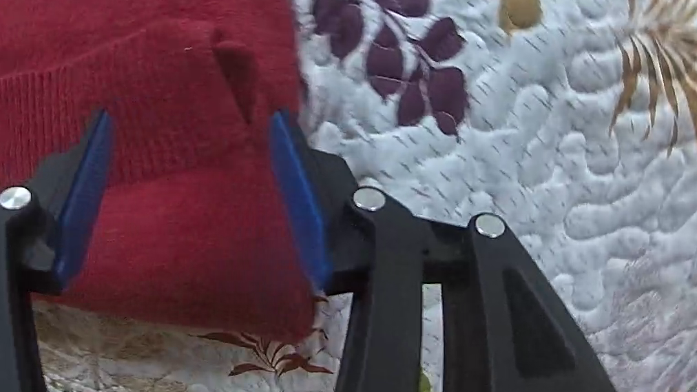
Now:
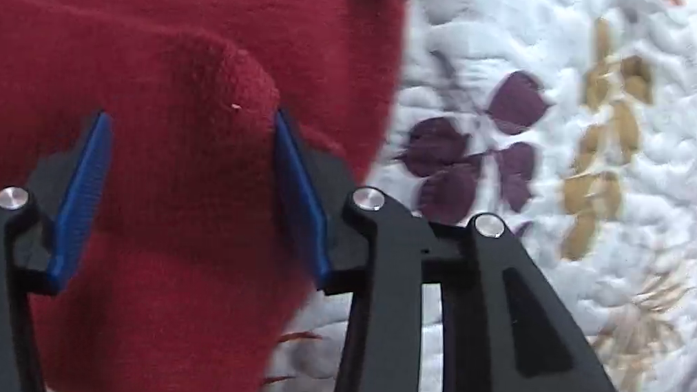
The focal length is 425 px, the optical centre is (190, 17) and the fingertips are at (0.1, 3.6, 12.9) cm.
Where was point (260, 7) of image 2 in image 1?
out of view
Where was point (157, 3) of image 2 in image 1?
[125, 26]
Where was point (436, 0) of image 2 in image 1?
out of view
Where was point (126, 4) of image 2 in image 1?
[108, 37]
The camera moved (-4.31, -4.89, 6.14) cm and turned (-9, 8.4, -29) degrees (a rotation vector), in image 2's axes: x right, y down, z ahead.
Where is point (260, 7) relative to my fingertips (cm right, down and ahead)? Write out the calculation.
Match in image 1: out of view, so can't triangulate
Depth ≈ 14.4 cm
Right of the camera = (x − centre x) × depth / focal length = (260 − 190) × 14.4 / 425 = 2.4 cm
Down from the camera = (y − centre y) × depth / focal length = (7 − 17) × 14.4 / 425 = -0.3 cm
From the fingertips = (right, down, depth) − fingertips = (2.4, -0.3, 14.4) − (0.1, 3.6, 12.9) = (2.3, -3.9, 1.5) cm
Would closing now pinch that exact spot? no
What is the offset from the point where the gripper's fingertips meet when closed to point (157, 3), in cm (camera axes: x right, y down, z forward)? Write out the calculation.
Match in image 1: (125, 26)
Lens distortion: small
With the camera's turn undone = (125, 26) rotated by (9, -8.4, 29) degrees = (81, -90)
Shift in y = -90 − 3 = -93 px
Pixels from centre = -90 − 17 = -107 px
Depth = (focal length × move down − pixels from centre × move ahead) / shift = (425 × (-4.89) − (-107) × 6.14) / (-93) = (-2078.25 − (-656.98)) / (-93) = -1421.27 / (-93) = 15.3 cm
Right of the camera = (x − centre x) × depth / focal length = (157 − 190) × 15.3 / 425 = -1.2 cm
Down from the camera = (y − centre y) × depth / focal length = (3 − 17) × 15.3 / 425 = -0.5 cm
From the fingertips = (right, down, depth) − fingertips = (-1.2, -0.5, 15.3) − (0.1, 3.6, 12.9) = (-1.3, -4.1, 2.4) cm
Would closing now pinch that exact spot? no
